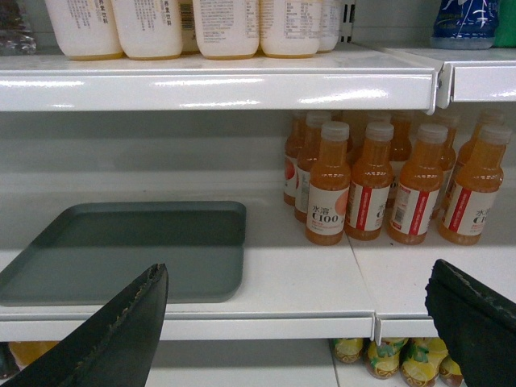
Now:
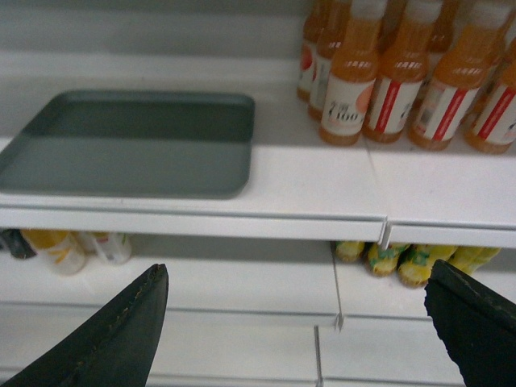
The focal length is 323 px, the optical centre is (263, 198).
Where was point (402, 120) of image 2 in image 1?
[379, 219]
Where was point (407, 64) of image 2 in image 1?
[374, 173]
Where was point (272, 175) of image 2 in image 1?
[264, 275]
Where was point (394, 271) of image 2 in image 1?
[397, 371]
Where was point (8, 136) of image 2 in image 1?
[18, 248]
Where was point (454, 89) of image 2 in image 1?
[417, 191]
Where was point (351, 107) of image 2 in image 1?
[331, 211]
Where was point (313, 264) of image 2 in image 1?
[312, 367]
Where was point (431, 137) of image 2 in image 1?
[407, 232]
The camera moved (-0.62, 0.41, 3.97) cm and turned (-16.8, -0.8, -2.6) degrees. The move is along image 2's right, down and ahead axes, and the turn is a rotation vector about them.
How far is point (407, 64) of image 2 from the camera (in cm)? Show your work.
Match in image 1: (374, 173)
Lens distortion: small
Corrected for the turn = (374, 173) rotated by (16.8, 0.8, 2.6) degrees = (390, 78)
Shift in x = 390 - 407 = -17 px
Pixels from centre = 390 - 263 = 127 px
Depth = (focal length * move right - pixels from centre * move ahead) / shift = (323 * (-0.62) - 127 * 3.97) / (-17) = (-200.26 - 504.19) / (-17) = -704.45 / (-17) = 41.4 cm
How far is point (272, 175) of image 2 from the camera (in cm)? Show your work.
Match in image 1: (264, 275)
Lens distortion: small
Corrected for the turn = (264, 275) rotated by (16.8, 0.8, 2.6) degrees = (267, 179)
Shift in x = 267 - 272 = -5 px, too small to triangulate
Depth ≈ 44.2 cm
